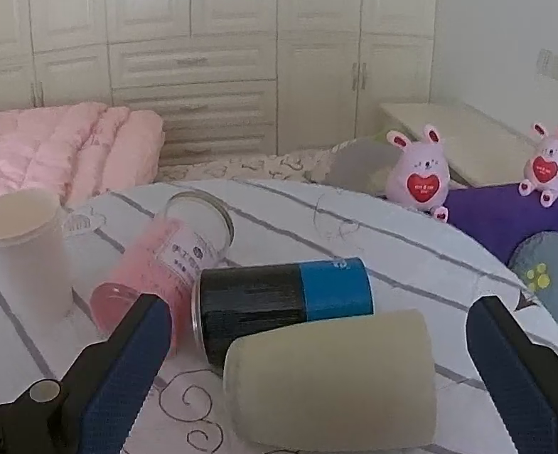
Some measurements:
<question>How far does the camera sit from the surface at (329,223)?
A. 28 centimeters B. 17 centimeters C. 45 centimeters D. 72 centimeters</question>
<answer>C</answer>
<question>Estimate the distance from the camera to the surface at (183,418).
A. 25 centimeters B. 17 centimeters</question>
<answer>A</answer>
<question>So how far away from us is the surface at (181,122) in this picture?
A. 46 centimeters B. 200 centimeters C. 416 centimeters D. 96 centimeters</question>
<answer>B</answer>
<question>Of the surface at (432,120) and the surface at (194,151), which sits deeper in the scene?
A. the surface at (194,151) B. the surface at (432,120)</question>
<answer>A</answer>
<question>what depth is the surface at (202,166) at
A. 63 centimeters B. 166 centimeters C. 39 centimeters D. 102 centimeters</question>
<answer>B</answer>
